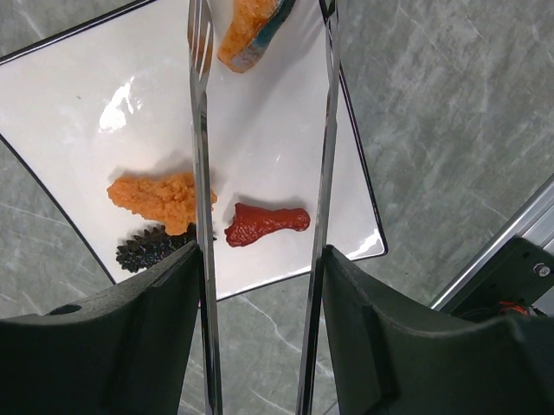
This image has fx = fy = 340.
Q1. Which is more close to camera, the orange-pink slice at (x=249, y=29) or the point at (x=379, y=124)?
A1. The orange-pink slice at (x=249, y=29)

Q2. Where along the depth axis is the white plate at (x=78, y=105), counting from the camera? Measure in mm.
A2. 211 millimeters

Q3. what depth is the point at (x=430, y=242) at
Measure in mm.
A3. 299 millimeters

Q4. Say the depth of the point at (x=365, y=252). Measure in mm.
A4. 265 millimeters

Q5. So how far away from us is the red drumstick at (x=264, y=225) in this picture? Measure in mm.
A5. 248 millimeters

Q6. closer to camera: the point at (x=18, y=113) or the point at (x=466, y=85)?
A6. The point at (x=18, y=113)

